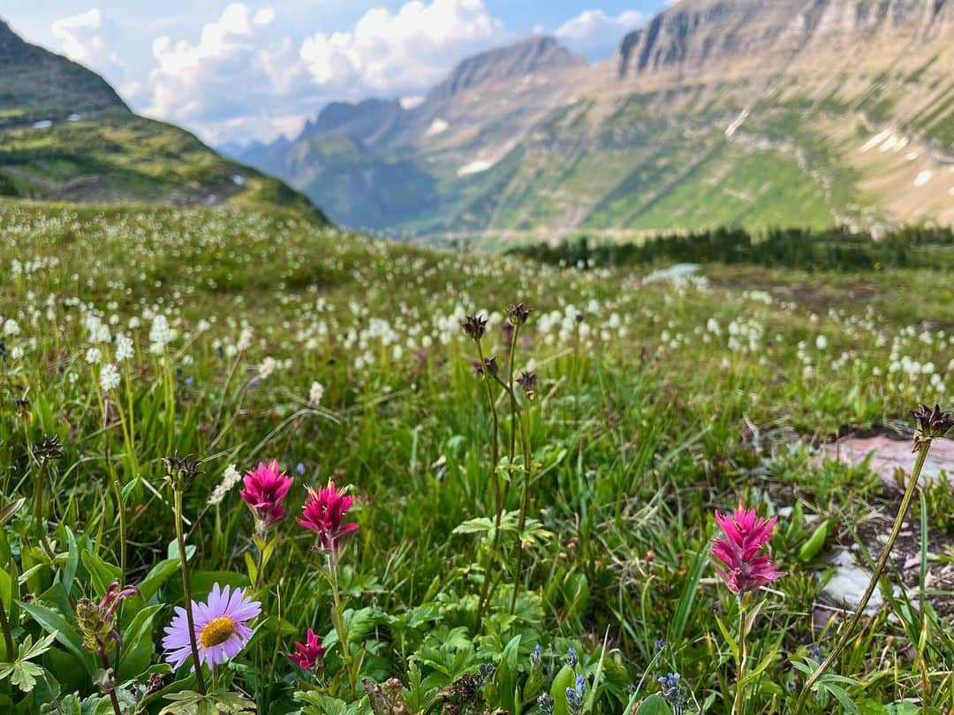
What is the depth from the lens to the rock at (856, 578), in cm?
66.9
